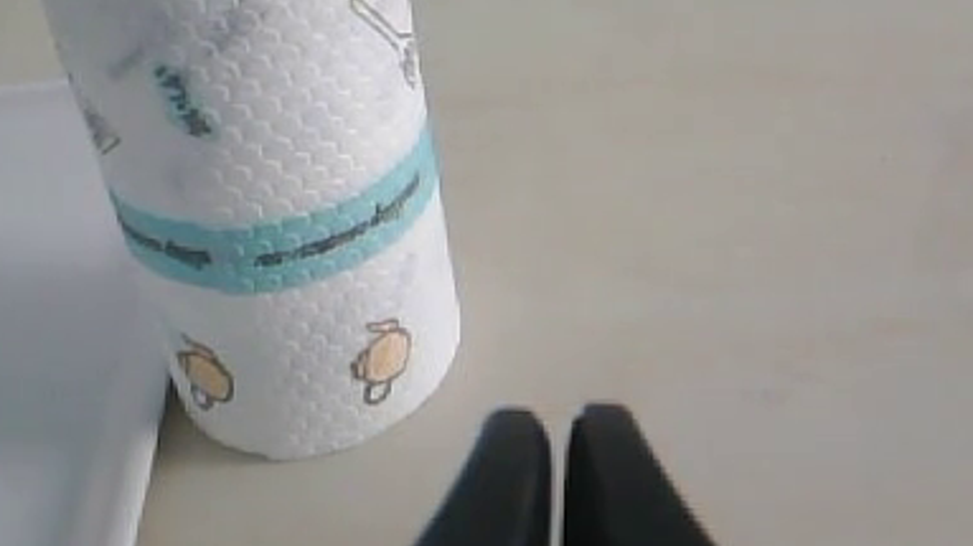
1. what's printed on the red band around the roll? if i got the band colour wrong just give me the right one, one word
Teal
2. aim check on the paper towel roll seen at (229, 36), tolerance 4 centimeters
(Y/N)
N
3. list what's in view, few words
paper towel roll, white tray, dark gripper fingers, pale tabletop
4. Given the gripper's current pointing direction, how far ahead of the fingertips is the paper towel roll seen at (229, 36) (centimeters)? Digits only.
15.5
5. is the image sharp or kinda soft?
It's fairly soft and low-res, with the gripper tips blurry.
